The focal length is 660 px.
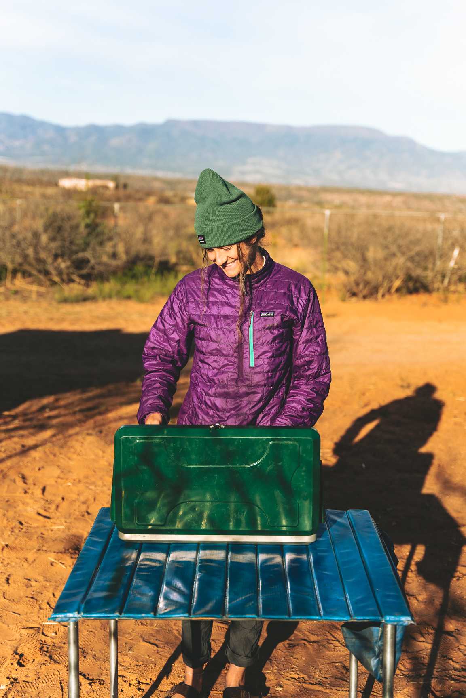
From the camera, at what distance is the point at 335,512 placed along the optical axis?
7.20ft

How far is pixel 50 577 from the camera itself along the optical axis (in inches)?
127

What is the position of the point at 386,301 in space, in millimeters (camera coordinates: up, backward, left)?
(943, -13070, -3053)

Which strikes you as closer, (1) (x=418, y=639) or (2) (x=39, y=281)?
(1) (x=418, y=639)

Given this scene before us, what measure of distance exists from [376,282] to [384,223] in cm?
190

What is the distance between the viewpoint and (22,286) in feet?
42.9

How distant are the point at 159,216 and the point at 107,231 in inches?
245

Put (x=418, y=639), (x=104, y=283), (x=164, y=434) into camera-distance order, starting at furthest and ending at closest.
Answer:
(x=104, y=283) → (x=418, y=639) → (x=164, y=434)

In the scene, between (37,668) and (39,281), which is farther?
(39,281)

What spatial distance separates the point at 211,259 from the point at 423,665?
182 centimetres

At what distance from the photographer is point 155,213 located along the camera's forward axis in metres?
20.8

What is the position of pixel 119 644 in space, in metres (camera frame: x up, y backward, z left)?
(-1.25, -2.78, 0.48)

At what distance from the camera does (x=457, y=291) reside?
13.7 meters

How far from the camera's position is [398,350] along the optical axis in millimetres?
9109

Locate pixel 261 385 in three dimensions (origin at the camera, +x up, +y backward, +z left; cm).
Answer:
(-12, -224, -10)

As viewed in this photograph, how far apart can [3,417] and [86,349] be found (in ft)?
10.2

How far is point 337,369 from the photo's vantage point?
7.76m

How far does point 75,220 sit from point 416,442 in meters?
10.2

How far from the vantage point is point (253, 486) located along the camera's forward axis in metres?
1.75

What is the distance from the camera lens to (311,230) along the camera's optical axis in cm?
2150

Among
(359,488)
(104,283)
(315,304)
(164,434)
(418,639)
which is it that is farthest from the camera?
(104,283)

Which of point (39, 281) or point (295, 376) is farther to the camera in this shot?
point (39, 281)

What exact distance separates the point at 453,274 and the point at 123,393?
9.37 metres
